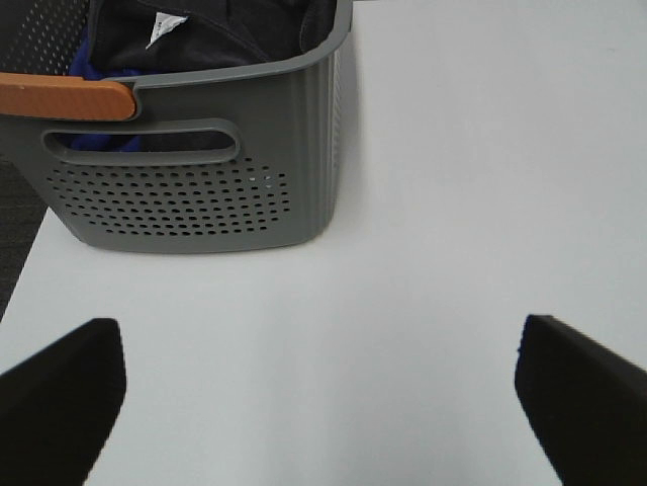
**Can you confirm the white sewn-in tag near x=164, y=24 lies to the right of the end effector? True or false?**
False

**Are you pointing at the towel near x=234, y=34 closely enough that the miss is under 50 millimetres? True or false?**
False

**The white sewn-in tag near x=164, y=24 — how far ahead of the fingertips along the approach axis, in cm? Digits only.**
33.7

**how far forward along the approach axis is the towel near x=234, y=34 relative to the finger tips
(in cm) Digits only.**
36.1

